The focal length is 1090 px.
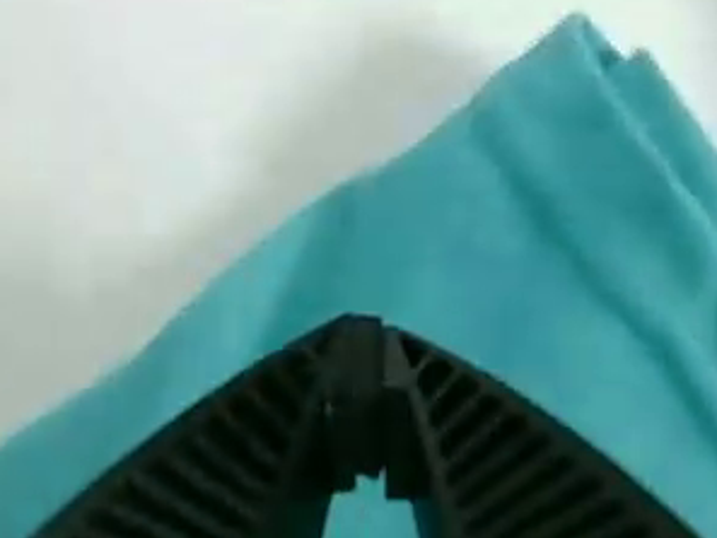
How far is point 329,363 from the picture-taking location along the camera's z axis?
12.0 centimetres

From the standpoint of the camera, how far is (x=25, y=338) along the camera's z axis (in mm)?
197

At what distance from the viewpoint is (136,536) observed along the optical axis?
0.317 ft

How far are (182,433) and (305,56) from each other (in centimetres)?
10.2

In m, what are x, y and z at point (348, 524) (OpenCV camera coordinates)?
(-0.001, 0.044, 0.192)

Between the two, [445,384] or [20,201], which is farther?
[20,201]

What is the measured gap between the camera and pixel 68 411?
19.4cm

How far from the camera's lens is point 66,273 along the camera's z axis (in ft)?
0.64

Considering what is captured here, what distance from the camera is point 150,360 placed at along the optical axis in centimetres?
19.1

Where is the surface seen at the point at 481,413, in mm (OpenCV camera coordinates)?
(13, 15, 111)

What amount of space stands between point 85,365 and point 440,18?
0.09 metres

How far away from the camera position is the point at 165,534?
96 mm

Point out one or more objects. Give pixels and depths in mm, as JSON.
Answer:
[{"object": "teal shirt", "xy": [628, 271], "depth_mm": 176}]

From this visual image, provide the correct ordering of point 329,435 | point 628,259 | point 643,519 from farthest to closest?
point 628,259
point 329,435
point 643,519

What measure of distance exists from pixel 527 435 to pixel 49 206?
0.12 metres

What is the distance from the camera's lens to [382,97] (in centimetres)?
19.5

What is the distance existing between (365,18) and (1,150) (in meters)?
0.07
